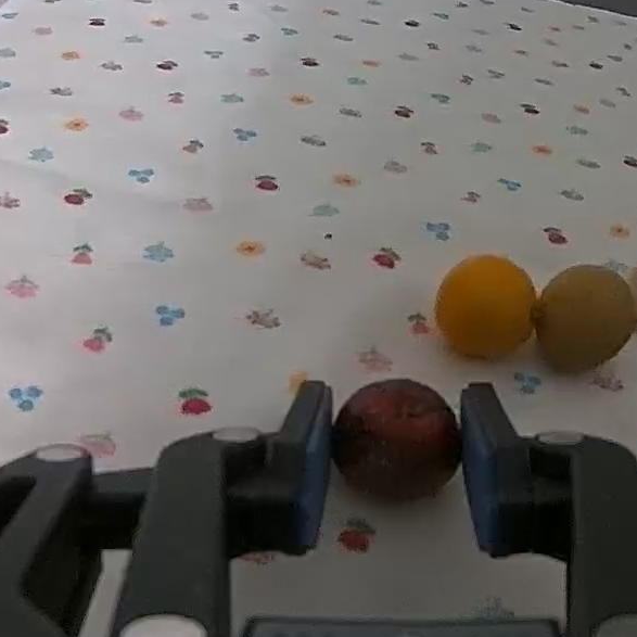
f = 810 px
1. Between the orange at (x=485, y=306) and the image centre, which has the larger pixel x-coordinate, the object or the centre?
The object
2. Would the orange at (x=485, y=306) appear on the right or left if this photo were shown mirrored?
Left
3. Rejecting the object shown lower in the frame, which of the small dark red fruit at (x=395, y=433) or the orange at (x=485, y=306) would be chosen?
The orange
